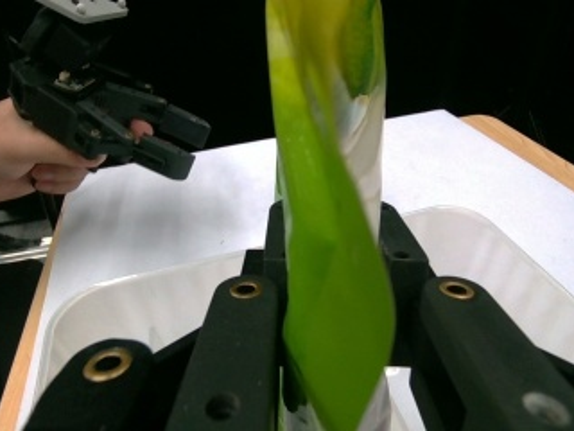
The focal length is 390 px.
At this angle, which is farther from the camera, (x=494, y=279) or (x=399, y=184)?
(x=399, y=184)

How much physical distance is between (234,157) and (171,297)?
28.7 cm

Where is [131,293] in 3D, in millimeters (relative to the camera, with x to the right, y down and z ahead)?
(-79, 40, 200)

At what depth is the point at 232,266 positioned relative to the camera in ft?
0.677

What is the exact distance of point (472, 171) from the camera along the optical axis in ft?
1.374

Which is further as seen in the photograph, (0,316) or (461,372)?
(0,316)

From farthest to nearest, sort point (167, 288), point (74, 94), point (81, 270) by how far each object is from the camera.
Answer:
point (81, 270), point (74, 94), point (167, 288)

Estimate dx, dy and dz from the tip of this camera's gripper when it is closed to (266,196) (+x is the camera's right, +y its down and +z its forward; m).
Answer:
(-0.032, -0.028, 0.291)

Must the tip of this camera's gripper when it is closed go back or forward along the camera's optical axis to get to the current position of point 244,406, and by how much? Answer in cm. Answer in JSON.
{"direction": "back", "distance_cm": 6.2}

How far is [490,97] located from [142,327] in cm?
138.1

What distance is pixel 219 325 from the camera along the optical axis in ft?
0.218

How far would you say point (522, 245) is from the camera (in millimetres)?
327

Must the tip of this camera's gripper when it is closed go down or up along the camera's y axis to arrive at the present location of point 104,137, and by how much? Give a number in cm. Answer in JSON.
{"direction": "up", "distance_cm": 6.1}

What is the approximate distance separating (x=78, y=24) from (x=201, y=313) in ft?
0.685

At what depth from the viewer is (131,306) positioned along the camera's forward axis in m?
0.203

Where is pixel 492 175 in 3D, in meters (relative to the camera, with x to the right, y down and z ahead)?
(0.220, -0.043, 0.410)

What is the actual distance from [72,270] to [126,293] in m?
0.171

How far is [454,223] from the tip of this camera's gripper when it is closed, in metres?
0.146

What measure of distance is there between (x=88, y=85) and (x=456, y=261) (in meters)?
0.281

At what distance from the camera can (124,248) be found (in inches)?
13.91

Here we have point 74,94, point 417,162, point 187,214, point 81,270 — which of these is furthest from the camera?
point 417,162

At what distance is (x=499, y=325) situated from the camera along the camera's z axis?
0.208 ft

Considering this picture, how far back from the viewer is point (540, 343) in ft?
0.621

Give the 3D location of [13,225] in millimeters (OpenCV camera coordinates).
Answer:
(-938, 34, 1343)

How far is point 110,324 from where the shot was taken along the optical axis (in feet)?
0.661

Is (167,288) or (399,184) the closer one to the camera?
(167,288)

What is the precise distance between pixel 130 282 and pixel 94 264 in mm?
168
